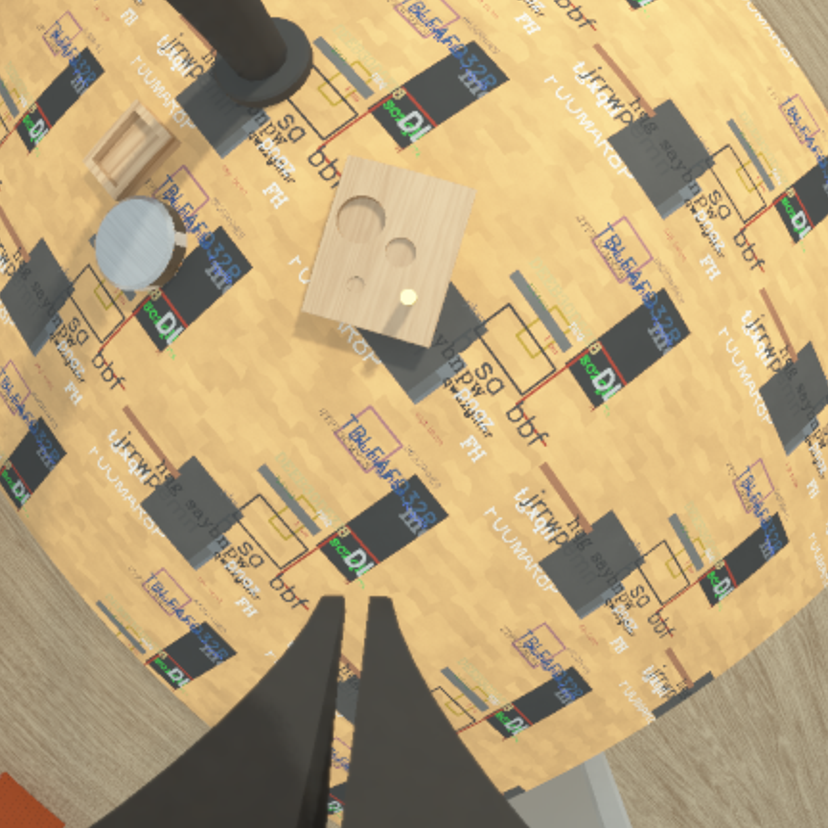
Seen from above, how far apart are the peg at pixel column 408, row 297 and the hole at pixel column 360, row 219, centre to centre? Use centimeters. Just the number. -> 7.4
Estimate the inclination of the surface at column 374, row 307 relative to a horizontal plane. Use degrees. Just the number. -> 0
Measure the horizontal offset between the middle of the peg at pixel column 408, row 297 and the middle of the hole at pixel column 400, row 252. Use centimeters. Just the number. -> 3.7
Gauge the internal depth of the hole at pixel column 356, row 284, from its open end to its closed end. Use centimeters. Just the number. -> 0.3
